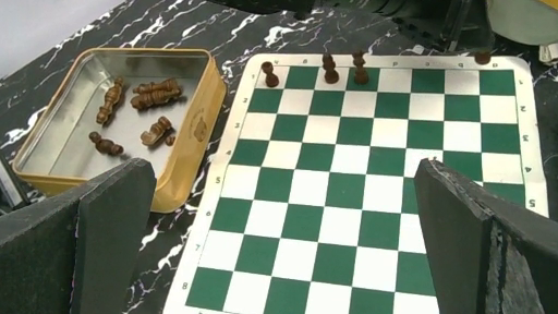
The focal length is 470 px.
Q: From the tips of the fingers, how far forward along the approach axis is the board at (303, 275)? Use meters. Just the number.
A: 0.080
Q: What is the current distance between the fingertips and the dark brown pawn at (268, 65)? Use meters. Just the number.
A: 0.410
Q: What's the sideways correction so the jaws line up with the board at (303, 275)? Use meters. Just the number. Positive means right.
A: 0.007
